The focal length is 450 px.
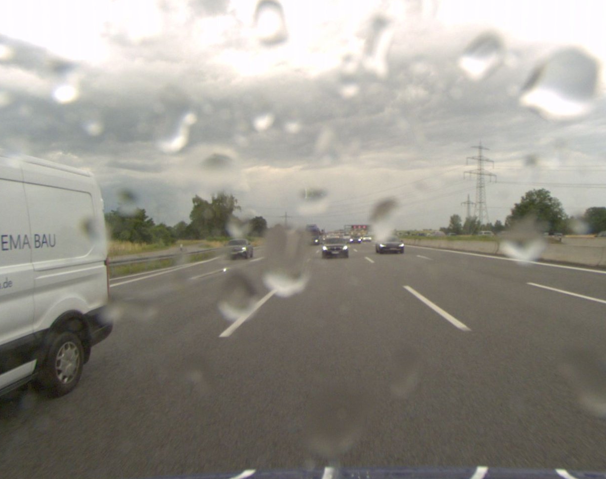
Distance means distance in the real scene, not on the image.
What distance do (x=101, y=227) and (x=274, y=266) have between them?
63.7 feet

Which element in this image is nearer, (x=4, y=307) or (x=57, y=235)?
(x=4, y=307)

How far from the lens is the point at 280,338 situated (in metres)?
7.51

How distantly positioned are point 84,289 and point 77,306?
20 cm

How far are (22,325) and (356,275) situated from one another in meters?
14.4

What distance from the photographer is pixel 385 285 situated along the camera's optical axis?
1415cm

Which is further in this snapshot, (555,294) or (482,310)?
(555,294)

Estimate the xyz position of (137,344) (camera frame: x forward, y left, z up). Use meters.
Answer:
(7.55, 2.65, -1.70)

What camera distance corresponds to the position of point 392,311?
9592 mm

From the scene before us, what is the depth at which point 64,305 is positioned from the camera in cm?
479

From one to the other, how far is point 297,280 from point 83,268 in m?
11.9

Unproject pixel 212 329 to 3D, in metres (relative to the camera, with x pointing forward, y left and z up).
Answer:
(8.54, 1.64, -1.66)

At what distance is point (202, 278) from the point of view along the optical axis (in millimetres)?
19090

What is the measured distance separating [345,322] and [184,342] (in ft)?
9.58

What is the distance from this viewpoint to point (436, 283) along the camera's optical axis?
14.1 m

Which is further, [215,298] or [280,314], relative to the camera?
[215,298]

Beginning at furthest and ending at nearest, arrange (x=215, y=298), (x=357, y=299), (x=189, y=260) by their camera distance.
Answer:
1. (x=189, y=260)
2. (x=215, y=298)
3. (x=357, y=299)

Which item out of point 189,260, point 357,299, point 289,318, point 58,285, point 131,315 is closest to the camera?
point 58,285

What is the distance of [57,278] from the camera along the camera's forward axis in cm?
466

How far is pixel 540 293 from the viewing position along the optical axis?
11195 millimetres

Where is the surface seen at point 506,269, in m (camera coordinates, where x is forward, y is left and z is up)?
(17.97, -8.40, -1.21)

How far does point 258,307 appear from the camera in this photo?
1077cm

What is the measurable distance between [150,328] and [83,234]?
4.09 metres
